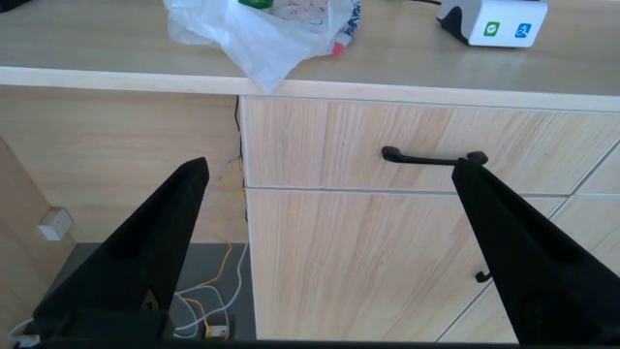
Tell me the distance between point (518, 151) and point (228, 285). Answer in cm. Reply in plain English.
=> From point (518, 151) to point (228, 285) it is 101.9cm.
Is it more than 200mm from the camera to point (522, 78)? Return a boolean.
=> true
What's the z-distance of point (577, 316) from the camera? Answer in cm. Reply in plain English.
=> In this image, the depth of point (577, 316) is roughly 7.1cm.
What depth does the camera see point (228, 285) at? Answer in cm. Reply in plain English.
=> In camera coordinates, point (228, 285) has a depth of 114.4cm.
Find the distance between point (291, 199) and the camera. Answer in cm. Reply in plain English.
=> Point (291, 199) appears at a camera distance of 41.9cm.
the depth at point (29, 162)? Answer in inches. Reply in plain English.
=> In this image, the depth of point (29, 162) is roughly 37.6in.
